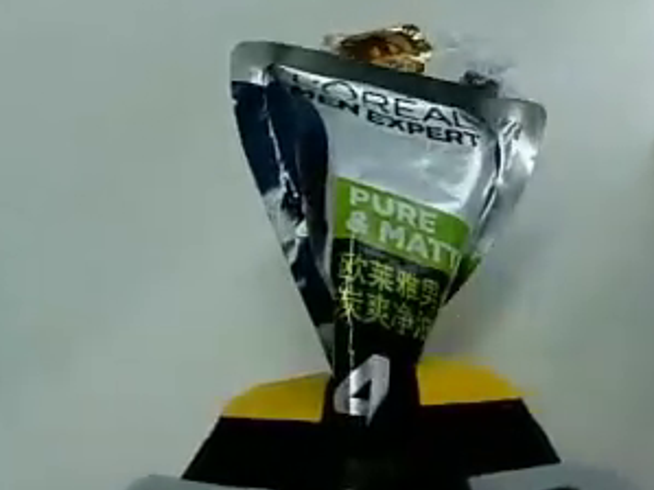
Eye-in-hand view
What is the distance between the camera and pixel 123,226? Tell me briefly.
Pixel 123,226 has a depth from the camera of 20 centimeters.

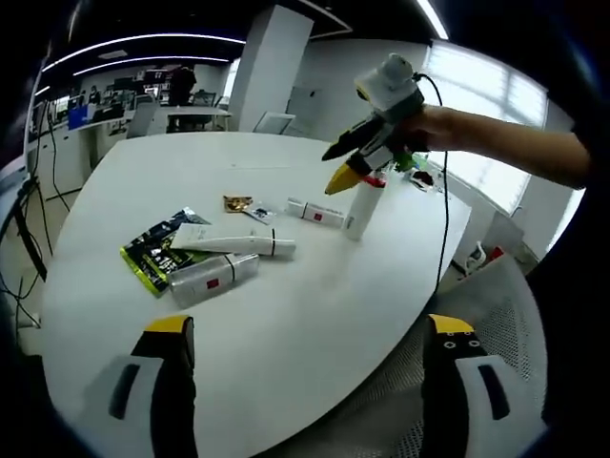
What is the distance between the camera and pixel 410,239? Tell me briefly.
Pixel 410,239 has a depth from the camera of 48 centimeters.

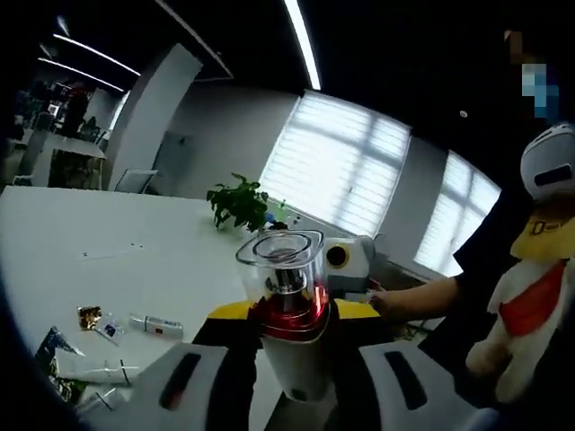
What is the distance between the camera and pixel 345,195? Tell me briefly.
Pixel 345,195 has a depth from the camera of 245 centimeters.

